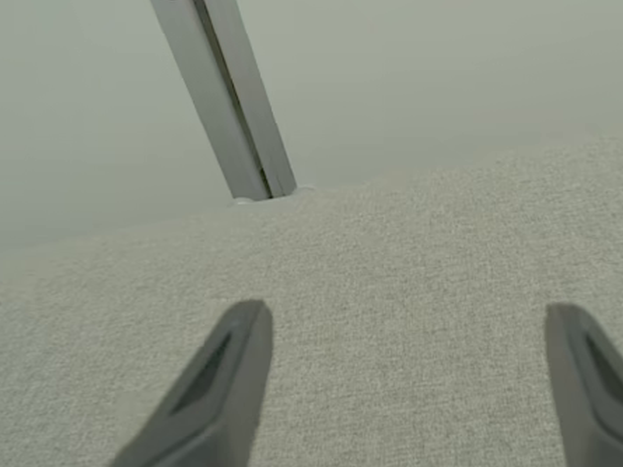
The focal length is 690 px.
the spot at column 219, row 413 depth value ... 84 mm
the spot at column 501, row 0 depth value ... 676 mm
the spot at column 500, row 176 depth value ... 415 mm
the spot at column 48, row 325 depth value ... 397 mm
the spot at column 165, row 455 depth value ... 79 mm
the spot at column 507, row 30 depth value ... 689 mm
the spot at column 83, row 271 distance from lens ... 451 mm
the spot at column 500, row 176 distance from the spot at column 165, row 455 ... 366 mm
